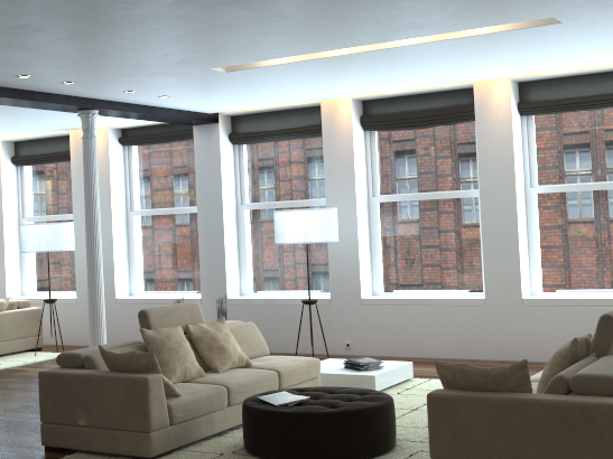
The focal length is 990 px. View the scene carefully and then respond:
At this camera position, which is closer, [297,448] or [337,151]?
[297,448]

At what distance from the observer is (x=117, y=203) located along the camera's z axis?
529 inches

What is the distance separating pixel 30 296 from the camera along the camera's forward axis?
14479 mm

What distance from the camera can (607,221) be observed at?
10.7m

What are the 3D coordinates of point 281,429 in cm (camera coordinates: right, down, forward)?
(-16, 130, 653)

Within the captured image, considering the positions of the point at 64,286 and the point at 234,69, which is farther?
the point at 64,286

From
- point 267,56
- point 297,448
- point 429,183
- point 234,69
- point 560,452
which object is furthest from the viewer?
point 429,183

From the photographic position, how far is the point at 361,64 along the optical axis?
9.11 meters

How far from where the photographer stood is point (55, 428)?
23.1ft

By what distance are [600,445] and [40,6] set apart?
4.05 m

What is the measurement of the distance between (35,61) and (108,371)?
265 centimetres

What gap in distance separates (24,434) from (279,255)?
17.4ft

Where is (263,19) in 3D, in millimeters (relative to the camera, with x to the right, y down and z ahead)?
(-294, -1453, 6837)

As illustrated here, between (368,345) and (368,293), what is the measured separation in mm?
611

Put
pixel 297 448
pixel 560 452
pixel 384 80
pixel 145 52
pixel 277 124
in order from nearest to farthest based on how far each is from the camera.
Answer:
pixel 560 452 < pixel 297 448 < pixel 145 52 < pixel 384 80 < pixel 277 124

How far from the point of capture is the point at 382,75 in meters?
9.90

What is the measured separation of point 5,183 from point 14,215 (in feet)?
1.67

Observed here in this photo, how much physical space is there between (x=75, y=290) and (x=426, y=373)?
5.92 m

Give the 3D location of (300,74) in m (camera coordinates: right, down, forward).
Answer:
(-0.06, -1.48, 9.49)

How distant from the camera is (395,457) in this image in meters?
6.64

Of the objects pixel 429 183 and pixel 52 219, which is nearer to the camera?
pixel 429 183

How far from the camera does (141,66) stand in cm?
846

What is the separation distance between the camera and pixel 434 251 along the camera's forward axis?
38.0 feet
